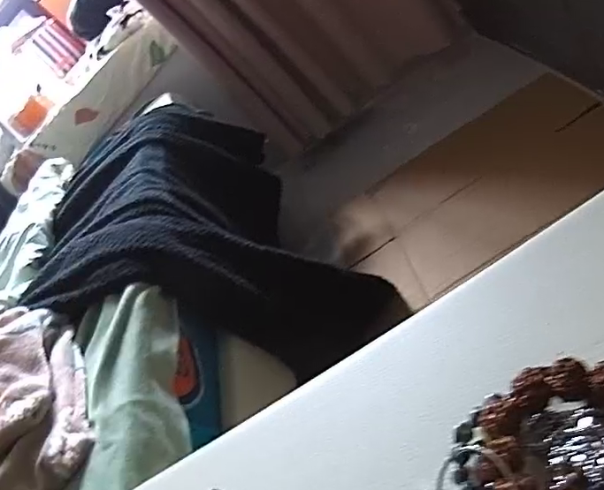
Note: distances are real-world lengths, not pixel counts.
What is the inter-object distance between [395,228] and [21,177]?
46.37 inches

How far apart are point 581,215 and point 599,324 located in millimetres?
72

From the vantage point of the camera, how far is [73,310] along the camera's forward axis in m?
0.66

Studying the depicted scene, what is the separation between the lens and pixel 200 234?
77.9 cm

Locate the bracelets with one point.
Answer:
(593, 477)

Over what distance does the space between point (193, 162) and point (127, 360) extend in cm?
58.6

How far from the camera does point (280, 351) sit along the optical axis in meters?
0.81

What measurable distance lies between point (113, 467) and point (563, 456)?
1.248 feet

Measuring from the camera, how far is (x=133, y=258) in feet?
2.25

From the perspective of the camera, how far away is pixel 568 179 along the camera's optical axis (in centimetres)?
90.6

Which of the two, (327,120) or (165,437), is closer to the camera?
(165,437)

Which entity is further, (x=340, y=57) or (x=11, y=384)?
(x=340, y=57)

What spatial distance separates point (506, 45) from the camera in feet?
4.45

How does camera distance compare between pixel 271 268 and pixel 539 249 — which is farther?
pixel 271 268

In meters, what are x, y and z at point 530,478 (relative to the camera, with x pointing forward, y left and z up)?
(0.175, -0.086, -0.082)

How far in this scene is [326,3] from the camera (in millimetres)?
1369

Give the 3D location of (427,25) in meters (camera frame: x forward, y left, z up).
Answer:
(1.439, -0.344, 0.644)

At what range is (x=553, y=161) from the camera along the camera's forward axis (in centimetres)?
96.0
